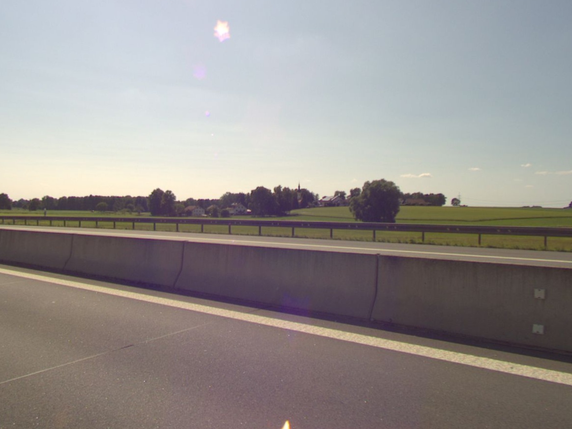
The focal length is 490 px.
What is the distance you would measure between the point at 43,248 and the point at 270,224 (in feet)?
45.0

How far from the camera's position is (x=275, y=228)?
23350mm

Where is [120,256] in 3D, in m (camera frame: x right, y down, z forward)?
(-3.21, 0.78, 9.20)

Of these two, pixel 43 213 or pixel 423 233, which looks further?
pixel 43 213

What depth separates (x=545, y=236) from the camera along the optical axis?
17.5 m

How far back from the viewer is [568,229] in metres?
17.1

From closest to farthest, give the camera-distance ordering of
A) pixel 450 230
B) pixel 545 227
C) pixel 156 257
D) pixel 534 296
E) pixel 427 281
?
pixel 534 296, pixel 427 281, pixel 156 257, pixel 545 227, pixel 450 230

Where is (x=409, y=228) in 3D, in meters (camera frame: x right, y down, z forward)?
(4.73, 0.49, 19.93)

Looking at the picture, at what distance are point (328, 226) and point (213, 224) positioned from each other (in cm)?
670

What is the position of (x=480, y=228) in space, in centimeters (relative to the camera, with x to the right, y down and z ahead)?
(680, 46, 1856)

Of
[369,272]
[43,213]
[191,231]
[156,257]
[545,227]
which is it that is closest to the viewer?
[369,272]

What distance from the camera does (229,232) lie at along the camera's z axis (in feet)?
83.6

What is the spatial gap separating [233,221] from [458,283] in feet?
64.3

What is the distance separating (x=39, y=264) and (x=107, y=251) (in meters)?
2.43

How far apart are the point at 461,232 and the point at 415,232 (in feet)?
5.23

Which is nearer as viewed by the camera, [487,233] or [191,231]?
[487,233]

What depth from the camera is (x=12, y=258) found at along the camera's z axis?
11382mm

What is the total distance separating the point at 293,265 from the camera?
6.99 metres

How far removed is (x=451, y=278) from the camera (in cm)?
585

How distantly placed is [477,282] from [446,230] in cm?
1400

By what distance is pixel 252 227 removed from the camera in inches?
952

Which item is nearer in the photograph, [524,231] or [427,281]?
[427,281]

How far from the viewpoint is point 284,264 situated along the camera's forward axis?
7087mm
